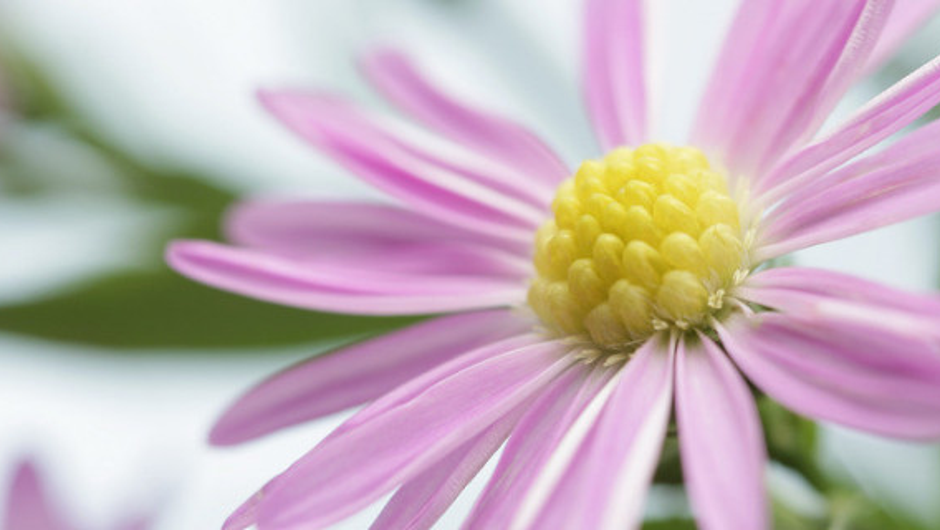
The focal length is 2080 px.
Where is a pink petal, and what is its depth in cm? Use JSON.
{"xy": [338, 282], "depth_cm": 6.7}
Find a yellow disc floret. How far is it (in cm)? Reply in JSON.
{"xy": [637, 247], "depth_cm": 6.8}
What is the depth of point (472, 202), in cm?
7.3
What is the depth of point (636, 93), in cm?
7.5
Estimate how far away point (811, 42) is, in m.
0.065
